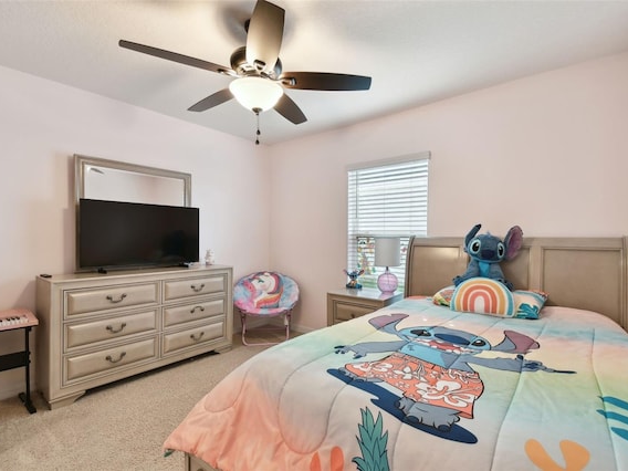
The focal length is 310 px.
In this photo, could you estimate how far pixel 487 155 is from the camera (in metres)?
2.69

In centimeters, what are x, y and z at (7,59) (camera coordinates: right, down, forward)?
(-224, -129, 234)

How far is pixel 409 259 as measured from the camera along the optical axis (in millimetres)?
2922

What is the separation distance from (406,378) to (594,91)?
2.55m

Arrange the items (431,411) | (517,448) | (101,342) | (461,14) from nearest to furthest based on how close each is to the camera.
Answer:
(517,448), (431,411), (461,14), (101,342)

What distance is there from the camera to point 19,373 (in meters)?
2.53

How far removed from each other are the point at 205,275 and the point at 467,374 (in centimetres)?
267

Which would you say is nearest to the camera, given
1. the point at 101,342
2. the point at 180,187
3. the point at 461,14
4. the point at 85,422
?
the point at 461,14

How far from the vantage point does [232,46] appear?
2.13m

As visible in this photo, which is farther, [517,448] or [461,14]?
[461,14]

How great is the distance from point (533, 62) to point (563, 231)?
4.16 ft

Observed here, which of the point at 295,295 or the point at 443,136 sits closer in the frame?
the point at 443,136

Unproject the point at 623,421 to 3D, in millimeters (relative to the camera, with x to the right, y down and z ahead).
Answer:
(833, 502, 828)

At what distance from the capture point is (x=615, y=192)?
216 cm

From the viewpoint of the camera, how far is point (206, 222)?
3.77 meters

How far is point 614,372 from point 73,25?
128 inches

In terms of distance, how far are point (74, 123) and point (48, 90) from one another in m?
0.29

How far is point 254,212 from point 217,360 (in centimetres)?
195

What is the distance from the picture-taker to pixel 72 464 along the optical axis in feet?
5.74

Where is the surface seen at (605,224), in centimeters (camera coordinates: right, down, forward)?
(207, -7, 219)

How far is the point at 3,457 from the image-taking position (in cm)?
181

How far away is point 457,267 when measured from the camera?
8.71ft

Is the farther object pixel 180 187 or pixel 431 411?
pixel 180 187
